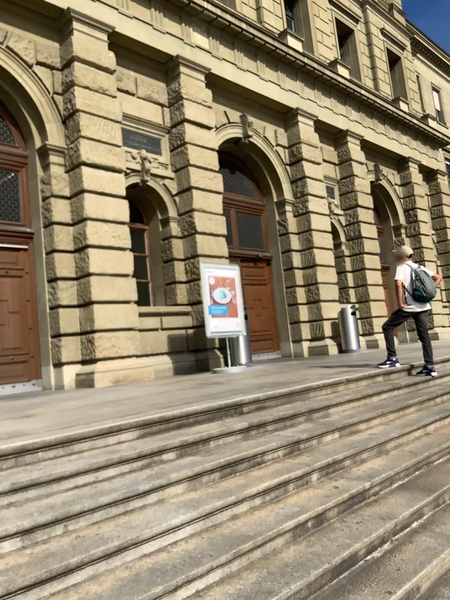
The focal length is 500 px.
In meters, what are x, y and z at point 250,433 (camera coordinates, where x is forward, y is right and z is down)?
(4.13, 0.22, 1.15)

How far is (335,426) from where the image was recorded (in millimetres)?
4531

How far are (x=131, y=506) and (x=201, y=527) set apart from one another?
42cm

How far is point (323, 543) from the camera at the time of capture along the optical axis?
2.94 m

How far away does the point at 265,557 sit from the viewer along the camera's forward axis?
276cm

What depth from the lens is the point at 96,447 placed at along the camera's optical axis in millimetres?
3418

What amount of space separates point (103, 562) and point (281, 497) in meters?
1.32

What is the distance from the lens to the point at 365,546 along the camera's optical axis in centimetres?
296

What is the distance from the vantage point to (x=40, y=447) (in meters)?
3.30

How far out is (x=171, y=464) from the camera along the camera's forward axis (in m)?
3.29

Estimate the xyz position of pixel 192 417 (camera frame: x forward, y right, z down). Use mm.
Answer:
(4219, -266, 1035)

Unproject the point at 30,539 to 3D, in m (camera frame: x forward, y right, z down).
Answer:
(2.47, -0.95, 1.20)

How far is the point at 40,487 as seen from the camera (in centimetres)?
285

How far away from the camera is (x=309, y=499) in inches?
133
